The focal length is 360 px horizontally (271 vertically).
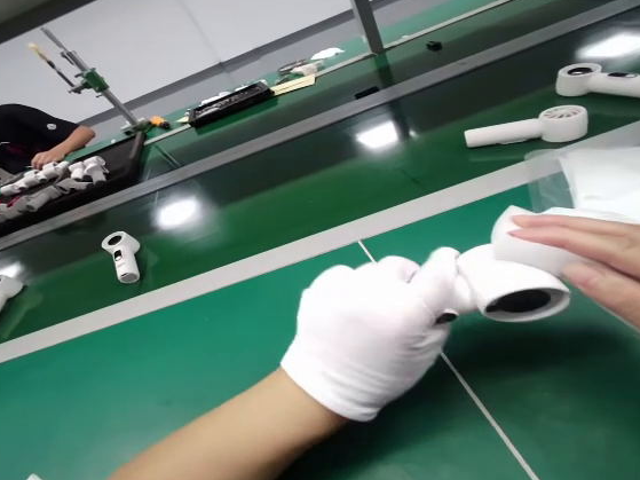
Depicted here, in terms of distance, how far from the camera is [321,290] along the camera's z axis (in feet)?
0.74

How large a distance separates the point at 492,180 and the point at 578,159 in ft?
0.27

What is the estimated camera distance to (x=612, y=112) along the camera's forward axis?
48.5cm

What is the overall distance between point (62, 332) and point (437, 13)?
156.8 centimetres

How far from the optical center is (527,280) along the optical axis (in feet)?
0.68

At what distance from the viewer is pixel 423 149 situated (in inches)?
21.28

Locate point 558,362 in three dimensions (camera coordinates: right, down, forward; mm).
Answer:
(153, 103, 282)

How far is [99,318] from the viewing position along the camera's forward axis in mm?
419

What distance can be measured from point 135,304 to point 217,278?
0.357 feet

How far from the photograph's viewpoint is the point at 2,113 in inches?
50.07

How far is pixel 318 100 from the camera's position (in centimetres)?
99.5

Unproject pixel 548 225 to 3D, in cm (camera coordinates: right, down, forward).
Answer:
(11.8, -1.2, 21.0)

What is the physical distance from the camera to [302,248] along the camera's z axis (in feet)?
1.41

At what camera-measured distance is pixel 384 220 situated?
1.413 ft

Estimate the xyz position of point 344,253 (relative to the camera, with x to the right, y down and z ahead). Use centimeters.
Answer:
(2.4, 1.8, 41.4)

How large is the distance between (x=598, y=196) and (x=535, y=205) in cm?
4.6
